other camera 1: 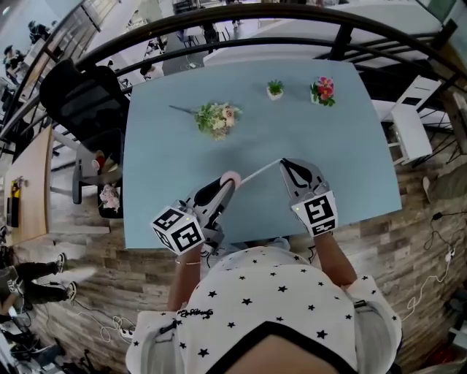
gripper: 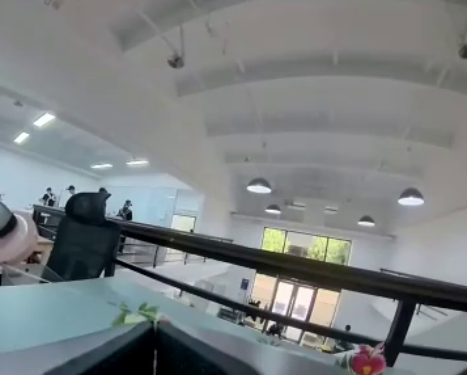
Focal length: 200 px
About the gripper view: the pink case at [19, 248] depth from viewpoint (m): 0.08
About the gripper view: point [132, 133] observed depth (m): 2.94
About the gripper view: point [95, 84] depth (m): 2.18
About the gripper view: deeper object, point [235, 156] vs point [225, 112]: point [235, 156]
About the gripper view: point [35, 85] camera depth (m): 1.41
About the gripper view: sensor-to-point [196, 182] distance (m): 4.95
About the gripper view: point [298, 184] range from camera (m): 6.44
